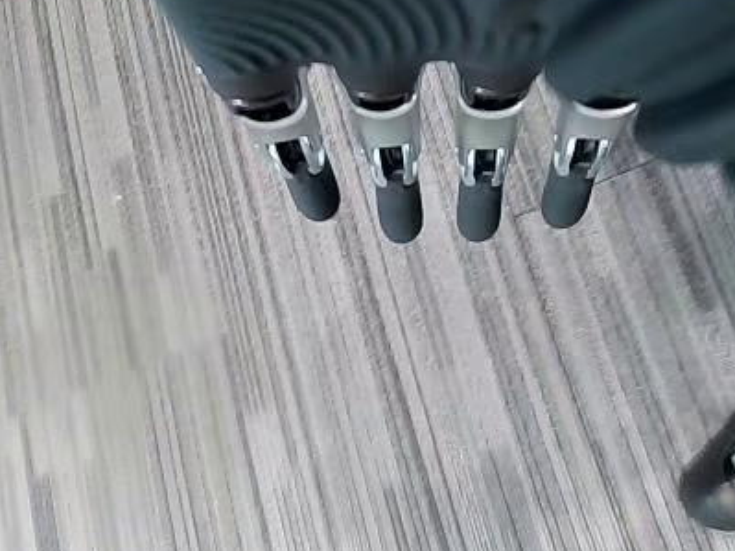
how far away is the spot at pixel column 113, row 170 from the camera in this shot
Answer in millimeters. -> Around 637 millimeters.
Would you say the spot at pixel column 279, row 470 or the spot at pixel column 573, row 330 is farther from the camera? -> The spot at pixel column 279, row 470.
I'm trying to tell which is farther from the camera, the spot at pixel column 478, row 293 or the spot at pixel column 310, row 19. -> The spot at pixel column 478, row 293.
